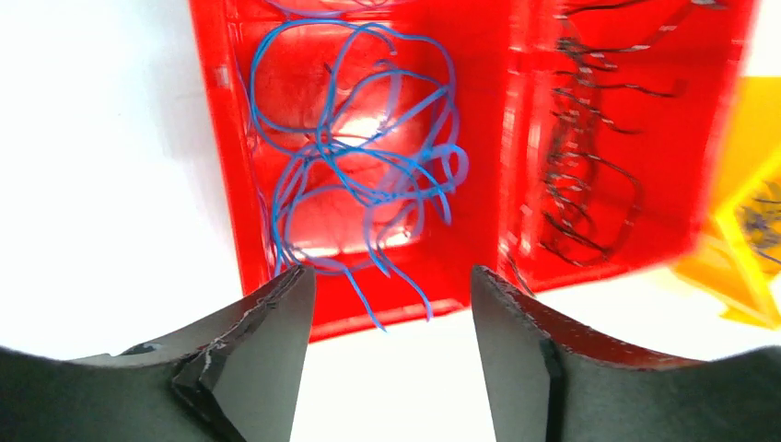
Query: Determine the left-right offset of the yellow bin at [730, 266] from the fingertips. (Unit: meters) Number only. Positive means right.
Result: +0.214
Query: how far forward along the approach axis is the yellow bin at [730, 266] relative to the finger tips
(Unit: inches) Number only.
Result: 2.2
